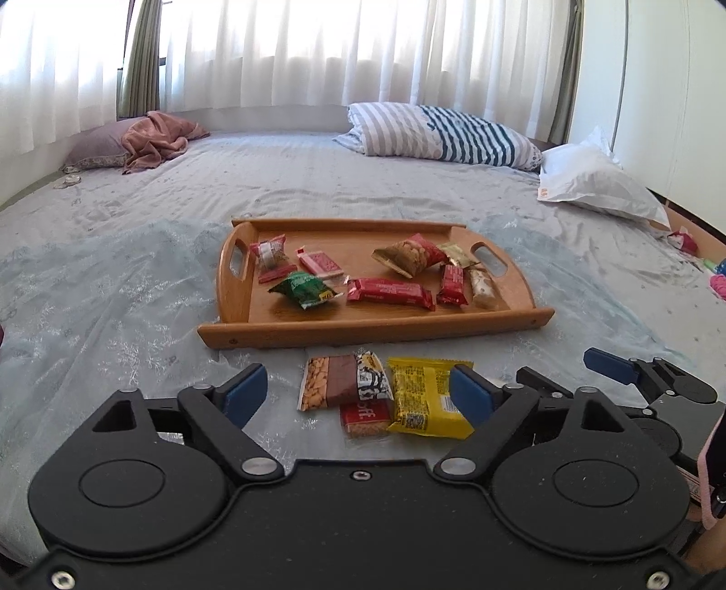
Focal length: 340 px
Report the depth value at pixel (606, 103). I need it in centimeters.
~115.8 cm

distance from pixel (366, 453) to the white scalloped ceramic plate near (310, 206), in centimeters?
white scalloped ceramic plate not found

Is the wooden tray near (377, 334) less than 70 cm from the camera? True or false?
true

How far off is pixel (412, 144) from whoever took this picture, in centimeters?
~119.5 cm

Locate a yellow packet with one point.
(424, 397)

